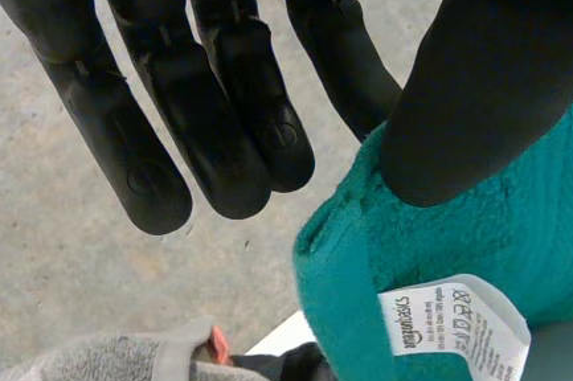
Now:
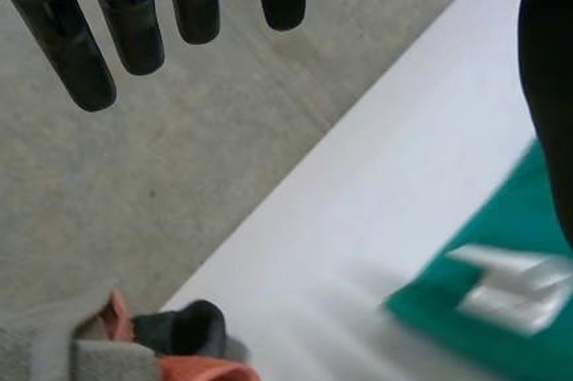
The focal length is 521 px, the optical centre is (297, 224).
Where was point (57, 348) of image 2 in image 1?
[178, 364]
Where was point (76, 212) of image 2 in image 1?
[172, 249]
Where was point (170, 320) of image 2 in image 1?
[279, 360]
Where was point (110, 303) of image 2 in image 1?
[211, 337]
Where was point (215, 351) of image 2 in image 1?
out of view
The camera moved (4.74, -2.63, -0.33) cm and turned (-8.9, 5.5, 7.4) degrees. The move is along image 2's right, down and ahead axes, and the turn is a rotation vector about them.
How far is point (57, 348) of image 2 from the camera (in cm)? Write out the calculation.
Same point in image 1: (178, 364)
Lens distortion: small
Corrected for the turn = (178, 364) rotated by (8.9, -5.5, -7.4) degrees = (143, 300)
Parallax in x = 143 - 57 = 86 px
Pixels from centre = 143 - 297 = -154 px
Depth = (focal length * move right - pixels from centre * move ahead) / parallax = (521 * 4.74 - (-154) * (-0.33)) / 86 = (2469.54 - 50.82) / 86 = 2418.72 / 86 = 28.1 cm
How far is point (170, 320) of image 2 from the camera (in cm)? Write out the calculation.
Same point in image 1: (279, 360)
Lens distortion: small
Corrected for the turn = (279, 360) rotated by (8.9, -5.5, -7.4) degrees = (242, 281)
Parallax in x = 242 - 170 = 72 px
Pixels from centre = 242 - 297 = -55 px
Depth = (focal length * move right - pixels from centre * move ahead) / parallax = (521 * 4.74 - (-55) * (-0.33)) / 72 = (2469.54 - 18.15) / 72 = 2451.39 / 72 = 34.0 cm
